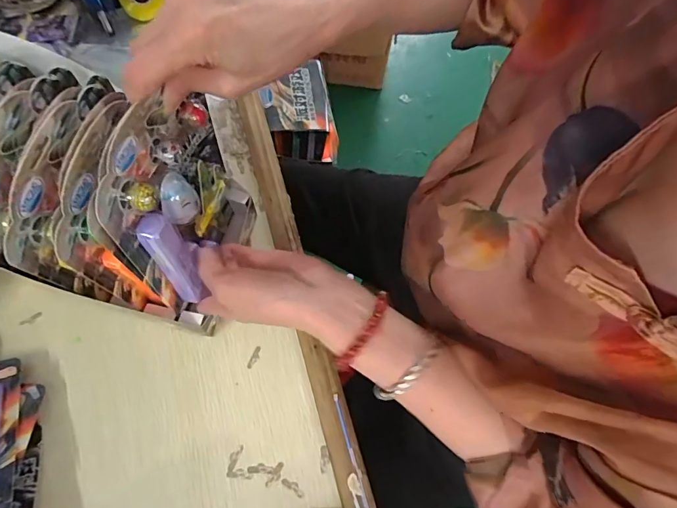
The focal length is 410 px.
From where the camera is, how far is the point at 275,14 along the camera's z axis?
0.243 meters

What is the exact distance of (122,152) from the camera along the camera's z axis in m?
0.250

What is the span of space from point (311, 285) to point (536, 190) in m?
0.142

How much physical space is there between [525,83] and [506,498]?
264 mm

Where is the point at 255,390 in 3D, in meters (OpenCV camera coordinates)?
(-0.082, 0.134, 0.392)

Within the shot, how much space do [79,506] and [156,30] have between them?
0.391m

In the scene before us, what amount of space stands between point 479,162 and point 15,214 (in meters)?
0.289

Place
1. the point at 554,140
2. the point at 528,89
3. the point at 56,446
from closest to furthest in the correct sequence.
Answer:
1. the point at 554,140
2. the point at 528,89
3. the point at 56,446

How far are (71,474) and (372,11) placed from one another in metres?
0.455

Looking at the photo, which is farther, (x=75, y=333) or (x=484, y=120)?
(x=75, y=333)

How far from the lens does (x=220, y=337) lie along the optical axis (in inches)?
15.83

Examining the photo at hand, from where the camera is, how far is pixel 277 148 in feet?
2.845

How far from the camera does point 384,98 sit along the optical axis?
4.334 ft

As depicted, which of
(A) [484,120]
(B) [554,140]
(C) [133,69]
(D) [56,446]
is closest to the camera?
(B) [554,140]

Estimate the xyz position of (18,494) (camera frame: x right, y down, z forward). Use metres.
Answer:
(-0.279, 0.210, 0.327)

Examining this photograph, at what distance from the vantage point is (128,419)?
0.374 m

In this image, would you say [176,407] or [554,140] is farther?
[176,407]

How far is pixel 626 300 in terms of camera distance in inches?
7.02

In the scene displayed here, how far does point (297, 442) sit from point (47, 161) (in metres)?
0.306

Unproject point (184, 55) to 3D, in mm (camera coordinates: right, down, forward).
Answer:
(-85, -109, 227)

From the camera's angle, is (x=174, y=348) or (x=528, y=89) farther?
(x=174, y=348)

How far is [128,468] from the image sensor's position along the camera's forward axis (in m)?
0.355

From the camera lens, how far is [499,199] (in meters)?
0.244
